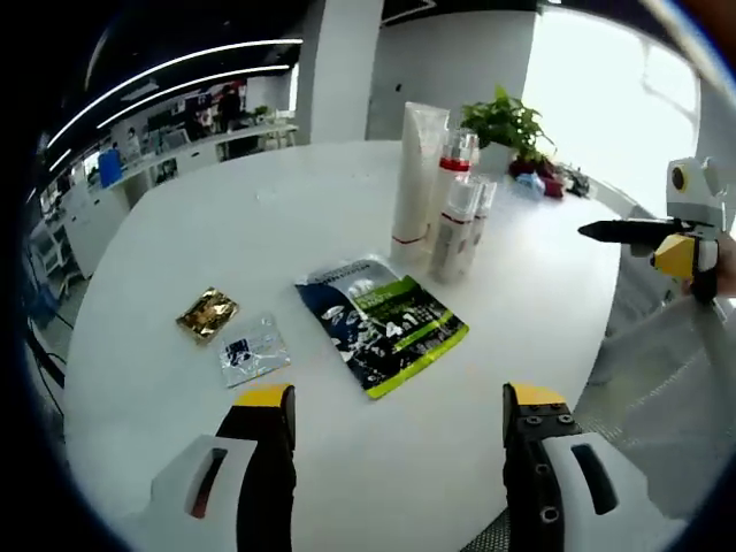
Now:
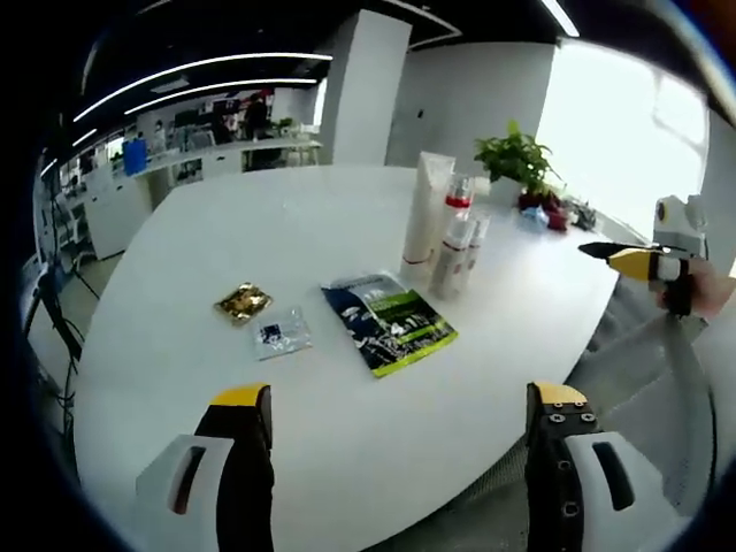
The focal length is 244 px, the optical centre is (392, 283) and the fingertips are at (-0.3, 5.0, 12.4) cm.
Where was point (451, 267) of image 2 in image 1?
[454, 244]
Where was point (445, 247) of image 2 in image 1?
[446, 220]
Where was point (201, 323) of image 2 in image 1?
[166, 345]
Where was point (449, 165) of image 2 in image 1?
[442, 119]
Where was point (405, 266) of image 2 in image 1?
[396, 246]
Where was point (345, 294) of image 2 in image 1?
[325, 290]
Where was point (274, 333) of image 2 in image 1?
[241, 352]
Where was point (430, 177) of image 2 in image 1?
[421, 136]
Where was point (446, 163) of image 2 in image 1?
[439, 118]
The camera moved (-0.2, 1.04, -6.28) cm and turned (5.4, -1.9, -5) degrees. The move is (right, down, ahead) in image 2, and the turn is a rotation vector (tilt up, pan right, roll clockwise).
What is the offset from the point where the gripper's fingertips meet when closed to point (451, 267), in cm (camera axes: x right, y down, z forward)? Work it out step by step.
Match in image 1: (454, 244)
Lens distortion: small
Without the rotation = (454, 244) rotated by (-5.4, 1.9, 5) degrees = (464, 273)
Shift in x = 464 - 451 = 13 px
Pixels from centre = 464 - 392 = 72 px
Depth = (focal length * move right - pixels from centre * move ahead) / shift = (244 * (-0.2) - 72 * (-6.28)) / 13 = (-48.8 - (-452.16)) / 13 = 403.36 / 13 = 31.0 cm
Right of the camera ≈ 7.7 cm
Down from the camera ≈ -2.1 cm
From the fingertips = (right, down, depth) - fingertips = (7.7, -2.1, 31.0) - (-0.3, 5.0, 12.4) = (8.0, -7.1, 18.6) cm
Would closing now pinch that exact spot? no
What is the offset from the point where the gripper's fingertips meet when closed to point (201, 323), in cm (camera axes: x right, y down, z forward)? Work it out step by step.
Match in image 1: (166, 345)
Lens distortion: too large to triangulate
Depth by eye ≈ 22.4 cm
Right of the camera ≈ -23.0 cm
Down from the camera ≈ 4.9 cm
From the fingertips = (right, down, depth) - fingertips = (-23.0, 4.9, 22.4) - (-0.3, 5.0, 12.4) = (-22.7, -0.1, 10.0) cm
Would closing now pinch that exact spot? no
